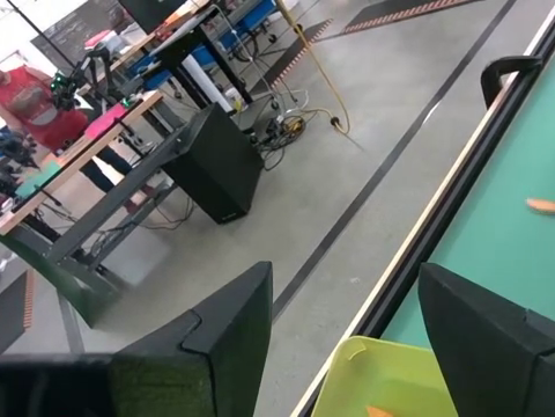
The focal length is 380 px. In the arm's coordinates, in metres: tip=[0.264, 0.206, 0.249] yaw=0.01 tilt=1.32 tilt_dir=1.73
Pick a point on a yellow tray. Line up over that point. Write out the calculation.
Yellow tray: pixel (390, 382)
Spot straight below the gripper: below the image
Offset right in the image ≈ -0.068 m
Offset up in the image ≈ 0.093 m
Image right, in the arm's axes = (cos(yaw), sin(yaw)) = (cos(0.01), sin(0.01)) = (1.000, 0.010)
Image up, in the arm's axes = (-sin(yaw), cos(yaw)) = (-0.010, 1.000)
Move = offset right × image right + offset up × image up = -0.068 × (1.000, 0.010) + 0.093 × (-0.010, 1.000) = (-0.069, 0.092) m
Target = tip + move = (0.264, 0.206) + (-0.069, 0.092) = (0.195, 0.298) m
Length of the move = √((-0.069)² + 0.092²) = 0.115 m
Lined up before moving (within 0.02 m)? 0.115 ≥ 0.02, so no
